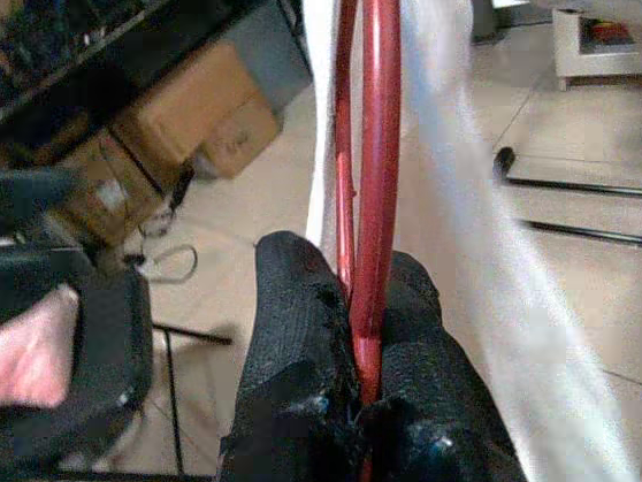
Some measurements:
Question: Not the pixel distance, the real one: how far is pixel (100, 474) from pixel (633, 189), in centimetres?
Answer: approx 120.4 cm

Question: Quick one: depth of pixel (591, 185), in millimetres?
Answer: Roughly 1048 mm from the viewpoint.

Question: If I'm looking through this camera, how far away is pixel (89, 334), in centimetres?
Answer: Somewhere near 90.1 cm.

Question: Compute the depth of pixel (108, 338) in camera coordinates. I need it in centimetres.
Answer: Maybe 86.6 cm.

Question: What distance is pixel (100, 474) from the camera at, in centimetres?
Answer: Roughly 85.2 cm.

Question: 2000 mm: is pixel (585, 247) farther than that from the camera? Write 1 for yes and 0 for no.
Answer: 0

